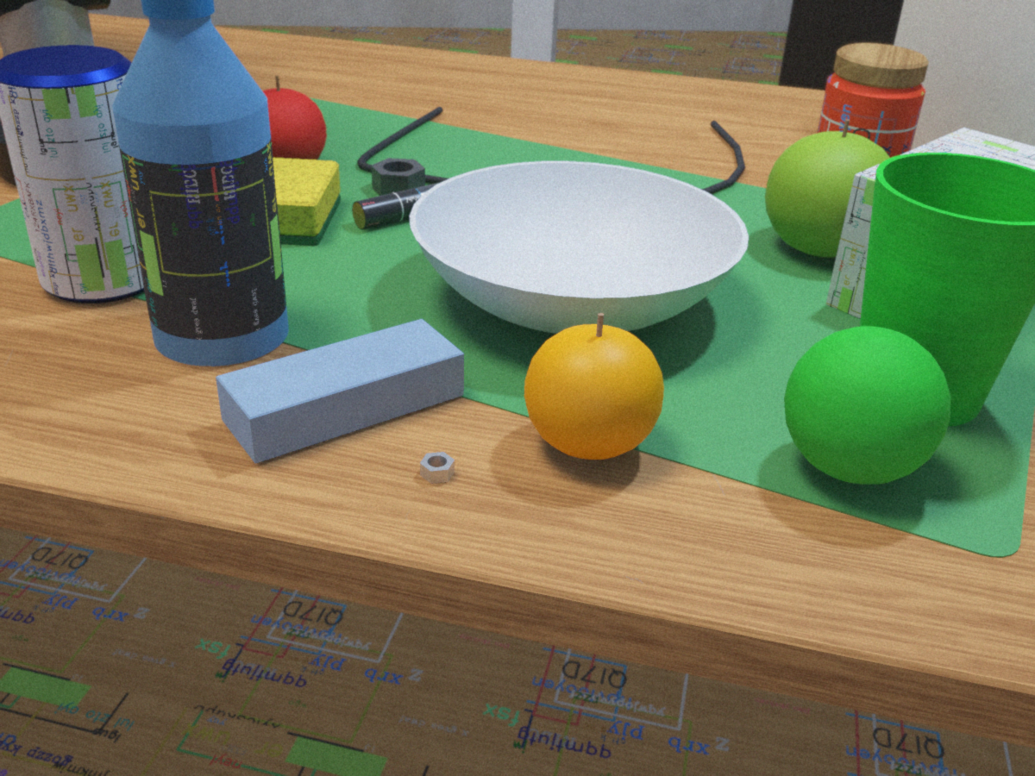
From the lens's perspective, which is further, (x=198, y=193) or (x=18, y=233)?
(x=18, y=233)

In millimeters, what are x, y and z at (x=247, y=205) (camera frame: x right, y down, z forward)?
(-124, -84, 471)

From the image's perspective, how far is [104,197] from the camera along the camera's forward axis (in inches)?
20.54

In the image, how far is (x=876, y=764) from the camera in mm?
1060

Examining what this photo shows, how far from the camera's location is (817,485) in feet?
1.443

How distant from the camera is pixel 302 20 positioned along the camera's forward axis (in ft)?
11.775

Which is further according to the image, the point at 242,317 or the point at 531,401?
the point at 242,317

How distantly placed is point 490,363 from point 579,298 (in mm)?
63

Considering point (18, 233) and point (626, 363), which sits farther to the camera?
point (18, 233)

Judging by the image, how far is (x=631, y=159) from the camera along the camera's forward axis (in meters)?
0.777

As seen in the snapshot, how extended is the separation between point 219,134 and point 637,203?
0.268 metres

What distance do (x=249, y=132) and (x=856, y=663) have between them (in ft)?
1.094

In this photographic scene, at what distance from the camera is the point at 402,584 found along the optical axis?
39.7cm

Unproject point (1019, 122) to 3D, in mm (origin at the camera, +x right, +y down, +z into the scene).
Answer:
(329, -174, 670)

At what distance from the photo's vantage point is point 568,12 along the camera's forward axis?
144.88 inches

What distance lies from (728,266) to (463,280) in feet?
0.434

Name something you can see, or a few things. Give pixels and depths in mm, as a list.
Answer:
- bottle (201, 191): 455 mm

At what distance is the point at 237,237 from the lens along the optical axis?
474mm
